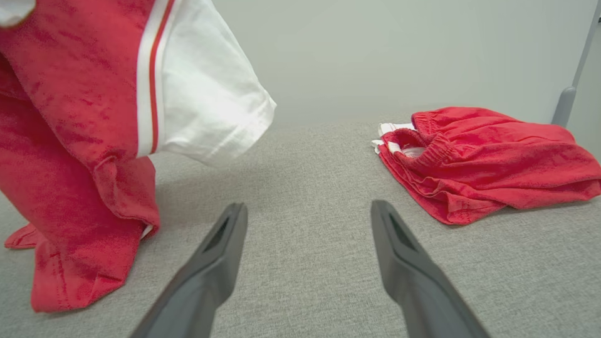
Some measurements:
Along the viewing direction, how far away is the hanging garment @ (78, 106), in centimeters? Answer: 19.3 cm.
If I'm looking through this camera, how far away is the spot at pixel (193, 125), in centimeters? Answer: 22.7 cm.
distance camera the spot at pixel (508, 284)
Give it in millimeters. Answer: 197 mm.
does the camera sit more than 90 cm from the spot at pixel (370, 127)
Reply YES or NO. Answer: NO.
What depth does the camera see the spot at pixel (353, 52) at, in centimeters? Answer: 70.8 cm.
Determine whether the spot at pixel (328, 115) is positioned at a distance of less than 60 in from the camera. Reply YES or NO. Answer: YES.
